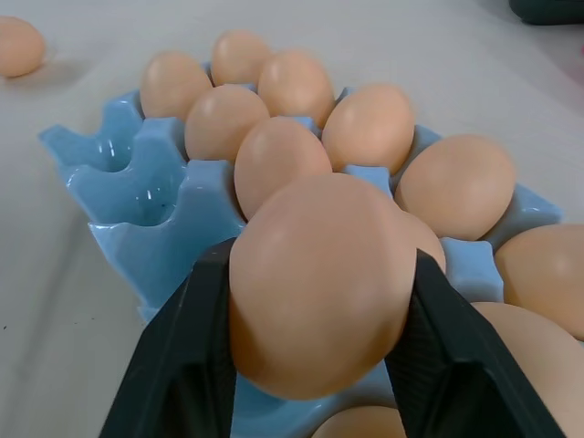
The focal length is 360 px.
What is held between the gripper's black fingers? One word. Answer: Egg
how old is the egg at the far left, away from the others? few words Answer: Can't tell from a photo.
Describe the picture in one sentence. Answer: A black gripper holds a brown egg over a light blue egg tray that is partly filled with more brown eggs, on a pale surface.
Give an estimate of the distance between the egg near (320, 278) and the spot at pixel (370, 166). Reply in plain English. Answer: In the real scene, the egg near (320, 278) and the spot at pixel (370, 166) are separated by 10.7 cm, point to point.
